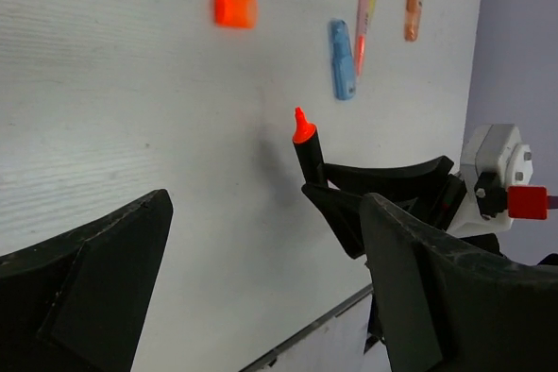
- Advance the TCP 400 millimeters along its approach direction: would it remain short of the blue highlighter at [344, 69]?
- No.
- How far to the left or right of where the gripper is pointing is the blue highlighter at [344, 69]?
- 7.6 centimeters right.
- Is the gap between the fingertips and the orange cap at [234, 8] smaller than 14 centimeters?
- No.
